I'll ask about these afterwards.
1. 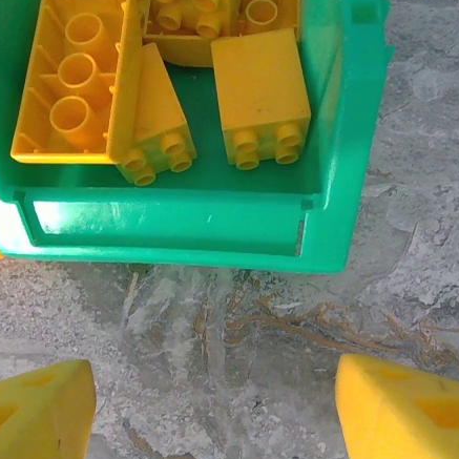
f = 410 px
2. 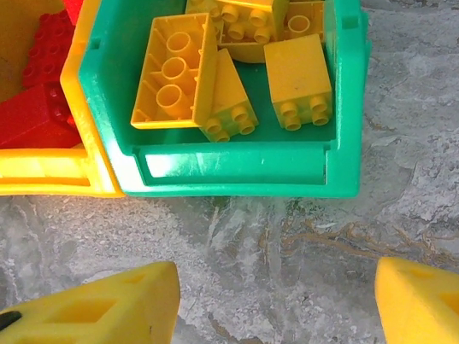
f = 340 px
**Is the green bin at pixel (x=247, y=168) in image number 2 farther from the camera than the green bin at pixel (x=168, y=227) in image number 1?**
Yes.

